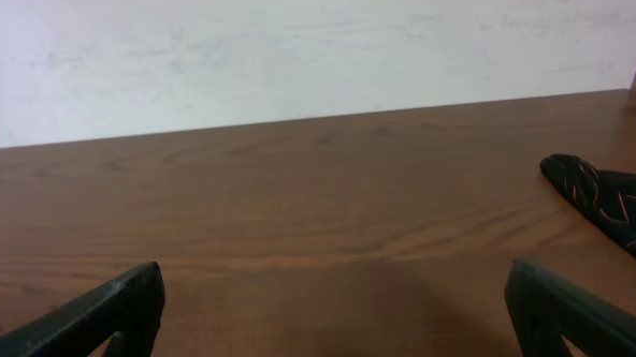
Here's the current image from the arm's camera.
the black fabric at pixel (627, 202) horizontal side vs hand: right
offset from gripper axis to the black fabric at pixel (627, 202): 0.292 m right, then 0.107 m down
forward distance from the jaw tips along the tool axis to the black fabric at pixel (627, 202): 0.226 m
